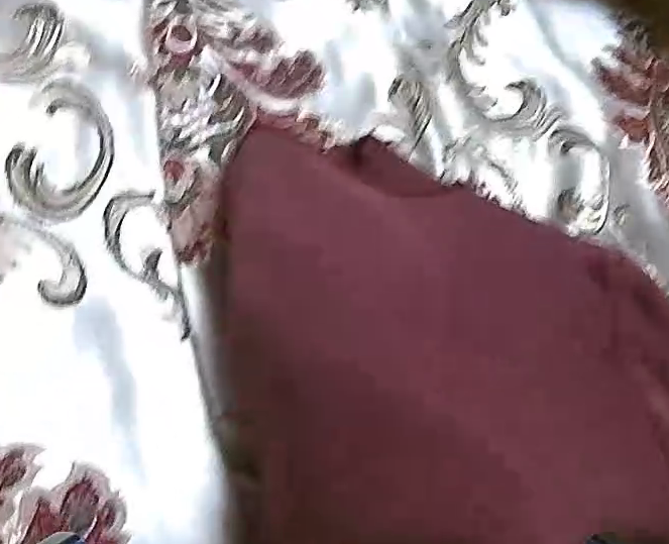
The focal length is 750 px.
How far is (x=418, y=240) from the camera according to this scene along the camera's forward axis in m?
0.368

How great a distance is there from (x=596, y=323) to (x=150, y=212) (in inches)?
8.94

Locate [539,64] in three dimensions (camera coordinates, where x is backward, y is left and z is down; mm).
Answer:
(-491, -139, -144)

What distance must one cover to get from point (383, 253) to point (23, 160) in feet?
0.539

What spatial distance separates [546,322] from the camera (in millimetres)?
362

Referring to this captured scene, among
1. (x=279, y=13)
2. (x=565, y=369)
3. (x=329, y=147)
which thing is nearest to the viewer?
(x=565, y=369)

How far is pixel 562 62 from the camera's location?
49.3 cm

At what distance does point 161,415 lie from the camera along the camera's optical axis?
243mm

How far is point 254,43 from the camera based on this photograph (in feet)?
1.267

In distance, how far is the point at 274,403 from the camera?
25.3cm

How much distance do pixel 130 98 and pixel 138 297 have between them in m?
0.105

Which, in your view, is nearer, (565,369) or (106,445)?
(106,445)

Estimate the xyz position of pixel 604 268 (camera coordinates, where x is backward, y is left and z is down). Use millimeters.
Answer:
(-394, -147, -4)

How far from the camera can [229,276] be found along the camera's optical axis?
0.295m

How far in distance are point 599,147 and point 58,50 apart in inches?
12.83

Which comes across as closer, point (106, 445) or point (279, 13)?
point (106, 445)

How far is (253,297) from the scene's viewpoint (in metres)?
0.285

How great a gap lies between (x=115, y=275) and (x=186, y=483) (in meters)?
0.090

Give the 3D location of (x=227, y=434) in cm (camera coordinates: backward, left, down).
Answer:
(-25.3, 3.7, 5.5)

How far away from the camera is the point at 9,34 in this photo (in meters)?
0.321

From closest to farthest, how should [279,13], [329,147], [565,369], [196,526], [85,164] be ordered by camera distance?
[196,526] → [85,164] → [565,369] → [329,147] → [279,13]

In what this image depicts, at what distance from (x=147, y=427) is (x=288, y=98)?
0.203m
